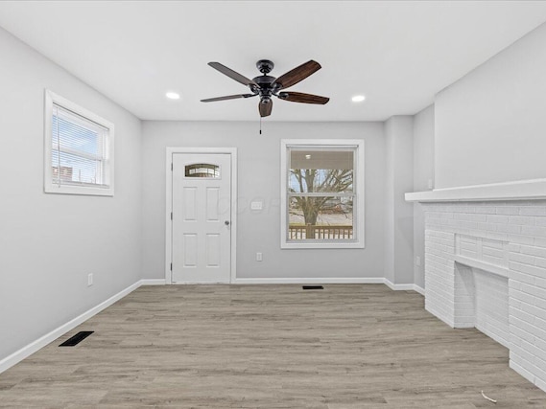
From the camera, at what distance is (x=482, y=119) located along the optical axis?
281cm

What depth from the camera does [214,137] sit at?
4.76 metres

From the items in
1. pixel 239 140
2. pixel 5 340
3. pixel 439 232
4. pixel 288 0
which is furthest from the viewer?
pixel 239 140

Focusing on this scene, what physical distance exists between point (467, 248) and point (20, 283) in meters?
3.83

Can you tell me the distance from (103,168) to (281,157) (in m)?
2.43

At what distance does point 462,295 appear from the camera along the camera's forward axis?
3.04 metres

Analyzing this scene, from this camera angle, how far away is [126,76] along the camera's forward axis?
3079mm

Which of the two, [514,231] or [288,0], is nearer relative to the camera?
[288,0]

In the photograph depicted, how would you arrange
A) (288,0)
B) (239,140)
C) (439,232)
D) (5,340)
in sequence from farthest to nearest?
(239,140) > (439,232) > (5,340) > (288,0)

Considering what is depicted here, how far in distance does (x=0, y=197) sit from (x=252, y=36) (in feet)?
7.19

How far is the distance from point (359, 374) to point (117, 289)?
3172 millimetres

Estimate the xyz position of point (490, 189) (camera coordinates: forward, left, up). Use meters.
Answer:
(2.40, -1.70, 0.12)

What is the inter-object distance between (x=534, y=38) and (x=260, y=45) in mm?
2028

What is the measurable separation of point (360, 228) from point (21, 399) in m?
4.15

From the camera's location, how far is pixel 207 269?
478 centimetres

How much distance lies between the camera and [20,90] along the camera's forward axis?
95.4 inches

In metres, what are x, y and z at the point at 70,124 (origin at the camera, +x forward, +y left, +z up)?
(3.12, 2.03, 0.80)

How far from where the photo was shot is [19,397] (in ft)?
6.50

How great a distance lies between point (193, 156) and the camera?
4.76 metres

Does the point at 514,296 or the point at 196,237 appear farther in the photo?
the point at 196,237

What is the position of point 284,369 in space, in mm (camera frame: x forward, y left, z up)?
(2302, -85, -1227)

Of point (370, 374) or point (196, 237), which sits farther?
point (196, 237)

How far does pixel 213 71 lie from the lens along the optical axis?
2952 millimetres
